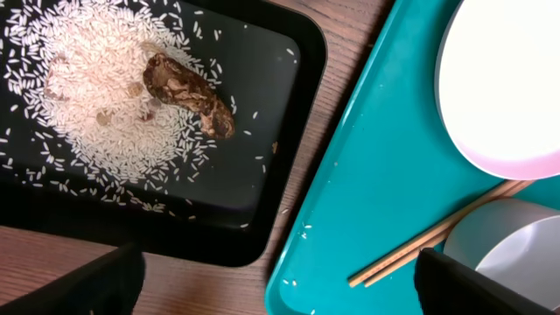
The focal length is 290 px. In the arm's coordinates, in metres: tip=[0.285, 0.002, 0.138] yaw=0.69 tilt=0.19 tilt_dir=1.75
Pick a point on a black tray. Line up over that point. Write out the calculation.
Black tray: pixel (234, 195)
Going straight down, the gripper lands at: (263, 150)
Offset right in the picture ≈ -0.025 m
Offset up in the picture ≈ -0.039 m
Picture right, in the arm's axes = (cos(yaw), sin(yaw)) = (cos(0.69), sin(0.69)) = (0.771, 0.637)
Picture up, in the arm's axes = (-sin(yaw), cos(yaw)) = (-0.637, 0.771)
Move = offset right * picture right + offset up * picture up = -0.025 * (0.771, 0.637) + (-0.039) * (-0.637, 0.771) = (0.006, -0.046) m
Target = tip + move = (0.285, 0.002) + (0.006, -0.046) = (0.291, -0.044) m
Distance to move = sqrt(0.006^2 + (-0.046)^2) = 0.046 m
Lined up before moving (within 0.02 m)? 0.046 >= 0.02, so no
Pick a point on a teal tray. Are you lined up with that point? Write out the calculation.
Teal tray: pixel (395, 179)
Going straight down, the gripper lands at: (263, 150)
Offset right in the picture ≈ 0.117 m
Offset up in the picture ≈ -0.028 m
Picture right, in the arm's axes = (cos(yaw), sin(yaw)) = (cos(0.69), sin(0.69)) = (0.771, 0.637)
Picture up, in the arm's axes = (-sin(yaw), cos(yaw)) = (-0.637, 0.771)
Move = offset right * picture right + offset up * picture up = 0.117 * (0.771, 0.637) + (-0.028) * (-0.637, 0.771) = (0.108, 0.053) m
Target = tip + move = (0.285, 0.002) + (0.108, 0.053) = (0.393, 0.055) m
Distance to move = sqrt(0.108^2 + 0.053^2) = 0.120 m
Lined up (within 0.02 m)? 0.120 >= 0.02, so no
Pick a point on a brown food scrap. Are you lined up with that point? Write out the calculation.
Brown food scrap: pixel (176, 86)
Going straight down, the gripper lands at: (263, 150)
Offset right in the picture ≈ -0.058 m
Offset up in the picture ≈ 0.052 m
Picture right, in the arm's axes = (cos(yaw), sin(yaw)) = (cos(0.69), sin(0.69)) = (0.771, 0.637)
Picture up, in the arm's axes = (-sin(yaw), cos(yaw)) = (-0.637, 0.771)
Move = offset right * picture right + offset up * picture up = -0.058 * (0.771, 0.637) + 0.052 * (-0.637, 0.771) = (-0.078, 0.003) m
Target = tip + move = (0.285, 0.002) + (-0.078, 0.003) = (0.207, 0.005) m
Distance to move = sqrt((-0.078)^2 + 0.003^2) = 0.078 m
Lined up (within 0.02 m)? 0.078 >= 0.02, so no
